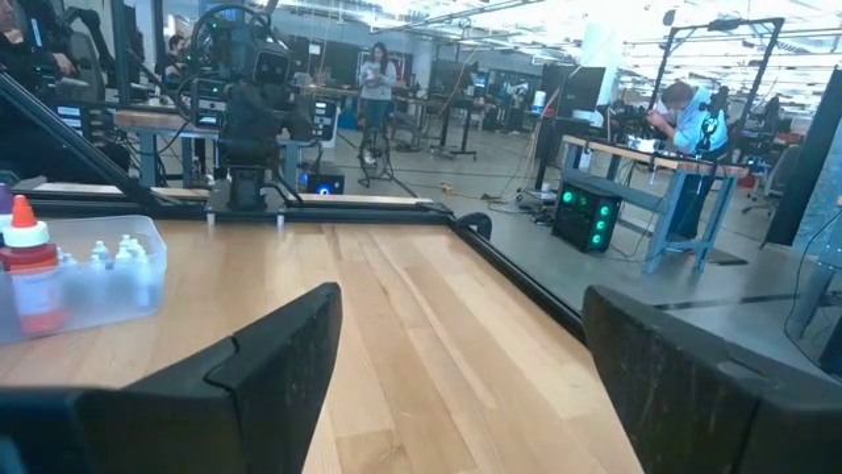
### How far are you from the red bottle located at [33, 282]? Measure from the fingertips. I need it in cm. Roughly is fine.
Roughly 41 cm.

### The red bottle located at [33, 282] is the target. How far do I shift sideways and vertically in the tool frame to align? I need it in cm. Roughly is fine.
Left by 33 cm, down by 10 cm.

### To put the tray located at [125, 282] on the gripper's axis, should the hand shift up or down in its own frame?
Down.

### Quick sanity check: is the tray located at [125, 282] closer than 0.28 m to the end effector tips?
No.

